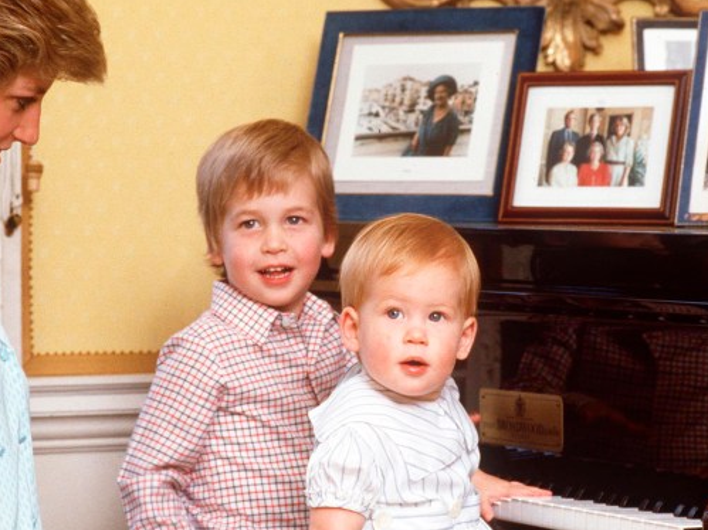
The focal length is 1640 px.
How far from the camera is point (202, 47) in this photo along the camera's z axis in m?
3.32

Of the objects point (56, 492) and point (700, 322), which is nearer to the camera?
point (700, 322)

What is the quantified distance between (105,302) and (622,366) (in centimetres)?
114

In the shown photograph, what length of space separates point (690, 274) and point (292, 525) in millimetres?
729

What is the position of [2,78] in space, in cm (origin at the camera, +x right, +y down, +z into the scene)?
(-37, -20, 176)

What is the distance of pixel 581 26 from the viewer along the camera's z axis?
140 inches

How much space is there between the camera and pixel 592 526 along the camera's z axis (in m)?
2.41

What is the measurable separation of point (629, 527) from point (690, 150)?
0.82 m

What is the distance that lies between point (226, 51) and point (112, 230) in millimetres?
433

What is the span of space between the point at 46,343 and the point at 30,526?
4.47ft

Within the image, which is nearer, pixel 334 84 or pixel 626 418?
pixel 626 418

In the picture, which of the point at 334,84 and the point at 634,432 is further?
the point at 334,84

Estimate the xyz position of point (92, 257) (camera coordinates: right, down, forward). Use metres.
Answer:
(-0.51, -0.02, 3.25)

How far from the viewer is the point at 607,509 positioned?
2445 mm

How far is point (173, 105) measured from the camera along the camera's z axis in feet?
10.8

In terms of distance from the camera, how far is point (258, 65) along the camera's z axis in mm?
3371

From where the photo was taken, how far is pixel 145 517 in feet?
8.13

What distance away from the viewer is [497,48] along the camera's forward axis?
3157mm

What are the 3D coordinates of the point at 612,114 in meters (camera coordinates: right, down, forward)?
(0.47, -0.27, 2.96)

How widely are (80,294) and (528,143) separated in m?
0.93

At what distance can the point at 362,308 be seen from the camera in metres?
2.23
